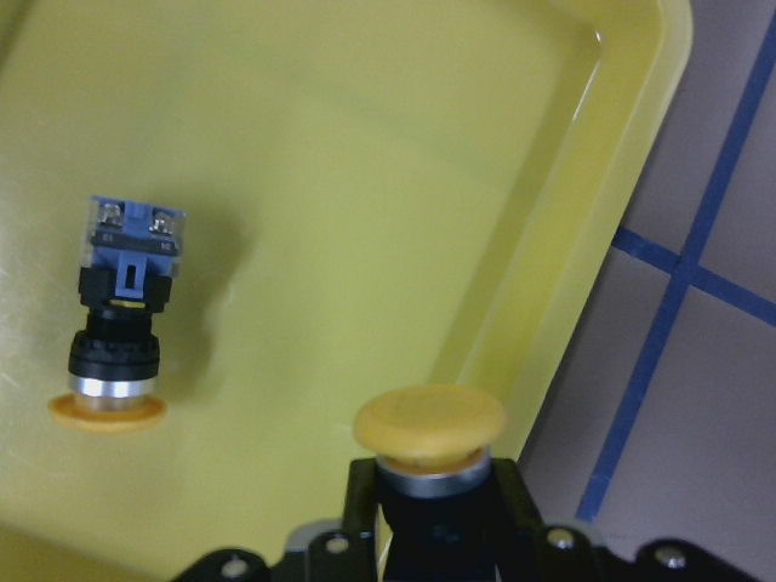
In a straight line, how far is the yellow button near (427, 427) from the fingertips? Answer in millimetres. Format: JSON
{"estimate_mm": 25}
